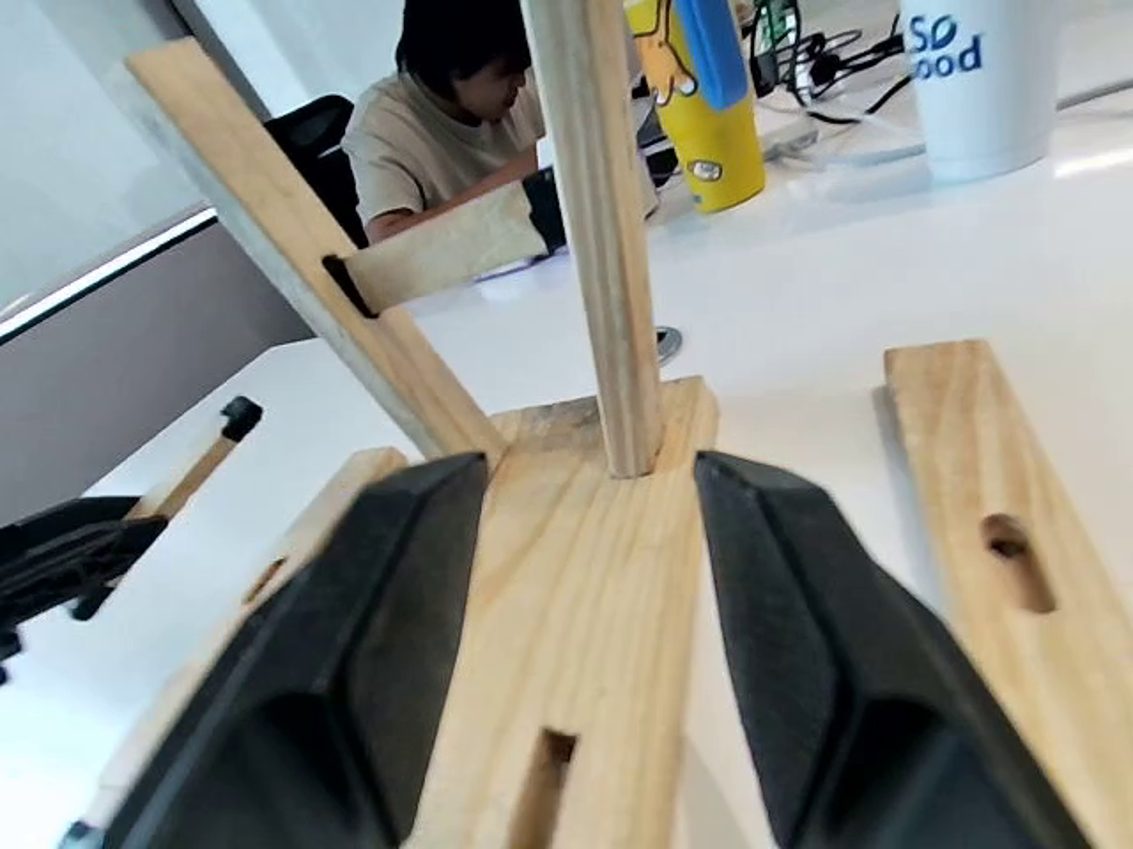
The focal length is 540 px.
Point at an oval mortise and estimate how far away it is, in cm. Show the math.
Location: (1004, 535)
Endpoints: (994, 515), (1043, 613)
Size in pixels = √((1043 - 994)² + (613 - 515)²) = 110 px
Physical size ≈ 3.0 cm
Distance = focal length · physical size / size in pixels = 540 · 3.0 / 110 = 14.7 cm
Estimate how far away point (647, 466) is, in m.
0.219
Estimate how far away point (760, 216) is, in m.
0.445
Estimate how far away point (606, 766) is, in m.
0.145
